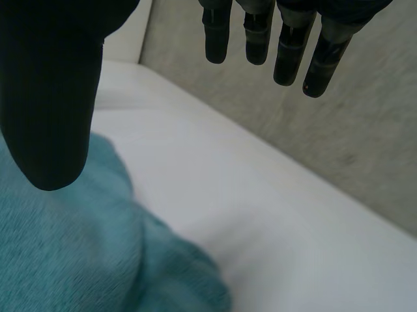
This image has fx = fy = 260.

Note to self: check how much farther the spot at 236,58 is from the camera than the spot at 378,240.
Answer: 0.252 meters
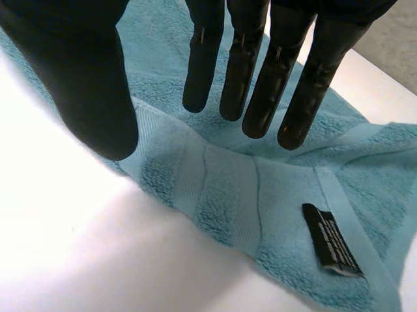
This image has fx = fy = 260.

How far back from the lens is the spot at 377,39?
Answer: 0.540 meters
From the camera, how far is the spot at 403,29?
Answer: 0.504 meters
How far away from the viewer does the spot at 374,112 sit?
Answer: 0.404 meters
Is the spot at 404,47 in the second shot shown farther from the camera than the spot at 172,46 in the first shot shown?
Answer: no
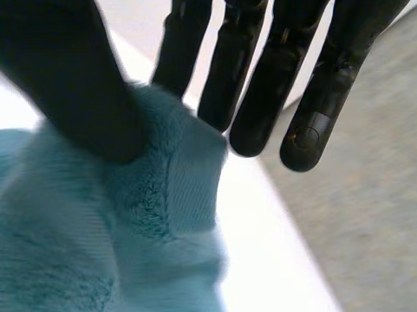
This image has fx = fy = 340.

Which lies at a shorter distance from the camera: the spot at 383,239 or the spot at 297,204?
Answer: the spot at 383,239
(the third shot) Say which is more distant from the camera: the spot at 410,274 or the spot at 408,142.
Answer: the spot at 408,142
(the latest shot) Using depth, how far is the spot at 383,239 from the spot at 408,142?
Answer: 0.189 meters
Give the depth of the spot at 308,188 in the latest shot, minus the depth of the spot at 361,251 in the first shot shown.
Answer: 0.304 meters
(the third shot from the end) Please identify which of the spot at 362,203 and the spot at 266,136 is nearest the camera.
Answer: the spot at 362,203
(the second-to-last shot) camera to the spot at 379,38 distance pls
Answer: 0.538 meters
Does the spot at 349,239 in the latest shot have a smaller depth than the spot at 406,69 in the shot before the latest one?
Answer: no
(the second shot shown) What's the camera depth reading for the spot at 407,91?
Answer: 0.511 meters
